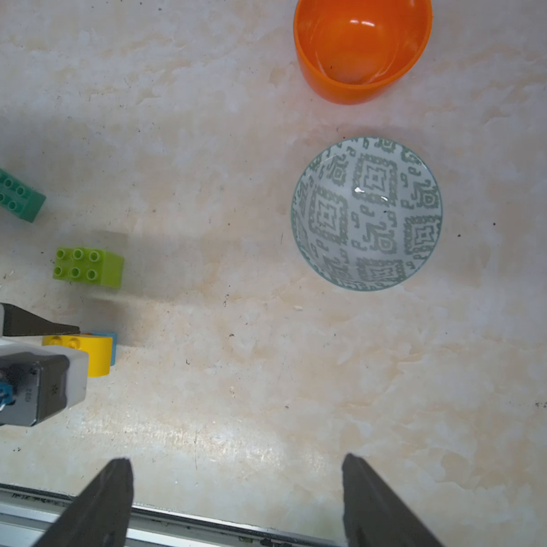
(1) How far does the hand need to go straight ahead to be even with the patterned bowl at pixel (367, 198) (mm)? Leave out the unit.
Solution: 219
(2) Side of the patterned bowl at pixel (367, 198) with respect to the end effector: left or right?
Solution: right
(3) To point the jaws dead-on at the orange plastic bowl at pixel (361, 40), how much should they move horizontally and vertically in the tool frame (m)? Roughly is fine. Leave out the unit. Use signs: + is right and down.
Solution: (0.11, -0.15)
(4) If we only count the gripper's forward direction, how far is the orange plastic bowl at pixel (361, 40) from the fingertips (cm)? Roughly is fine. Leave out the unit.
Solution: 28
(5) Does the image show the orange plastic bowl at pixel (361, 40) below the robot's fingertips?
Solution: no
